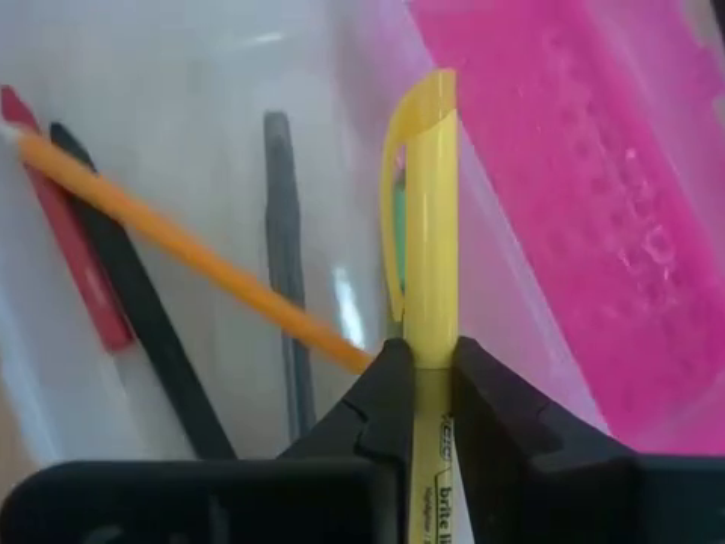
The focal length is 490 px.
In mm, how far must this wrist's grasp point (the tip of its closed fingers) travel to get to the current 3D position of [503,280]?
58

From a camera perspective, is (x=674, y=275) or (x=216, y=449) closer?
(x=216, y=449)

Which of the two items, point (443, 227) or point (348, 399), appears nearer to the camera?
point (348, 399)

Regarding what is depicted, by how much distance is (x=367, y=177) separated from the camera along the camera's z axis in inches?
7.01

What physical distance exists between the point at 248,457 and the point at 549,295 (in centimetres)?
12.5

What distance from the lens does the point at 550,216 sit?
0.200 meters

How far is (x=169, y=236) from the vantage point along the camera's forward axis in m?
0.146

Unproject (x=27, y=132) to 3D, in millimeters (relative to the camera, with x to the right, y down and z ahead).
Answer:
(-94, -39, 141)

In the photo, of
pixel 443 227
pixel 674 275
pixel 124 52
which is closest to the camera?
pixel 443 227

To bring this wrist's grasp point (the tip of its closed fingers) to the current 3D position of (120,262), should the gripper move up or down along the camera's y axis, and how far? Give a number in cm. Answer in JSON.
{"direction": "up", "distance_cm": 2.2}

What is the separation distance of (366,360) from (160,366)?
0.060m

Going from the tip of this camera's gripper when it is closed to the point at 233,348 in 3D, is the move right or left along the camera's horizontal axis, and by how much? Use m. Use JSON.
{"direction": "left", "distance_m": 0.055}

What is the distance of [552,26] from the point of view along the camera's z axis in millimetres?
226

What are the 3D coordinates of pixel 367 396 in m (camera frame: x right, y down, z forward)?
(0.001, 0.019, 0.077)

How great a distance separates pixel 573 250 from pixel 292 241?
11.5 cm

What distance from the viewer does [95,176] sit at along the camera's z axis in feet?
0.482

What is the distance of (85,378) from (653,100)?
0.253 meters

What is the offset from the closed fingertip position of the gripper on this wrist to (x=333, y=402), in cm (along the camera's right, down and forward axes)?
(-2.4, 2.3, 5.0)

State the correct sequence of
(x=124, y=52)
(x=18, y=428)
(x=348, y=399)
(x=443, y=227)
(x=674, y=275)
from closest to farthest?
(x=348, y=399), (x=443, y=227), (x=18, y=428), (x=124, y=52), (x=674, y=275)

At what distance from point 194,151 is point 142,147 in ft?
0.051

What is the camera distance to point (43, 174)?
14.4 cm

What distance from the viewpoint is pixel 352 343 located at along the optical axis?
0.165m

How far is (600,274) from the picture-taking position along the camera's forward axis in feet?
0.659

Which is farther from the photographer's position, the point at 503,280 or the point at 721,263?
the point at 721,263

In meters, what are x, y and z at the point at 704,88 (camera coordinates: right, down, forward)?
(0.150, -0.081, 0.210)

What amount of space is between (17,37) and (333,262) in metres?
0.123

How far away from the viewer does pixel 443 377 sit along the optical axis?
9.3 centimetres
